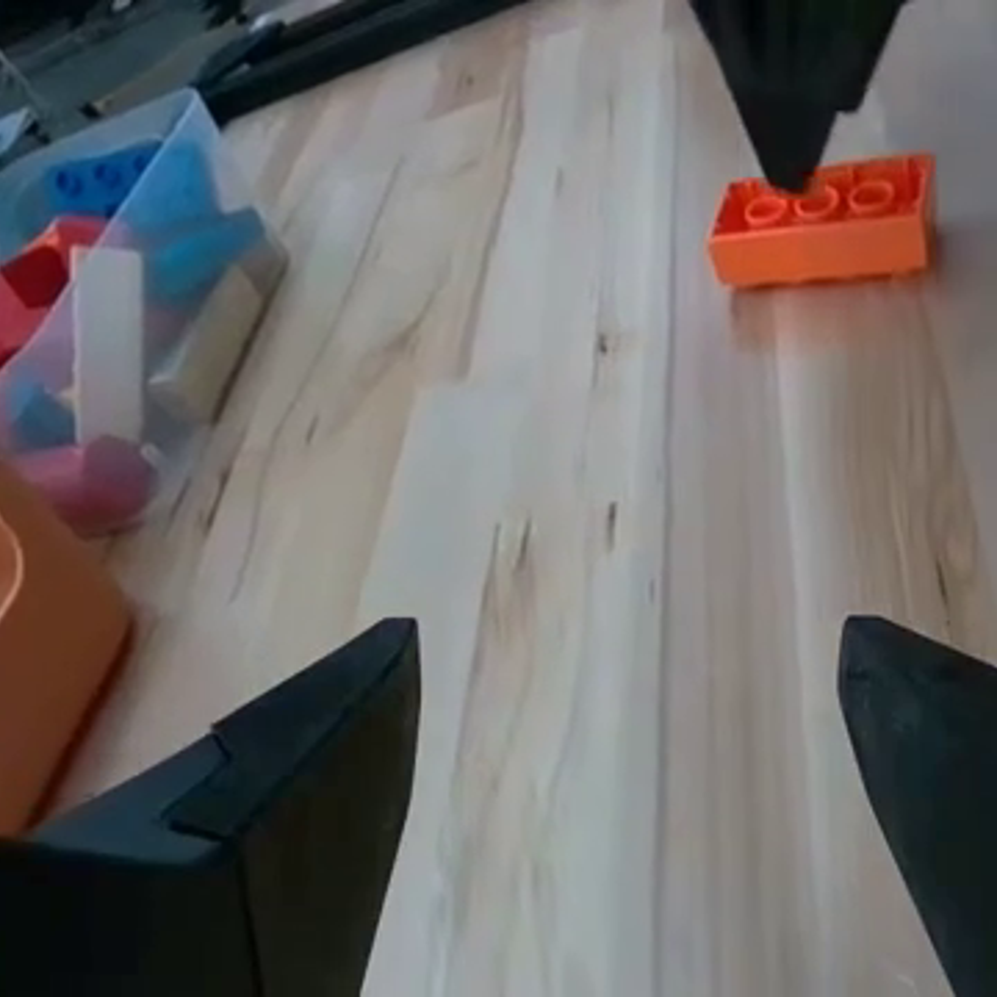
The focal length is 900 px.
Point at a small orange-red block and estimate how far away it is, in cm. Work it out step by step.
Location: (848, 231)
Edges: (710, 234), (931, 212)
Span in pixels = sqrt((931 - 710)^2 + (234 - 212)^2) = 222 px
True span ≈ 6.5 cm
Distance = focal length * true span / span in pixels = 900 * 6.5 / 222 = 26.4 cm
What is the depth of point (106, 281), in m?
0.347
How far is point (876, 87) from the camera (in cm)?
33.8
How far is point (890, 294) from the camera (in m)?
0.268
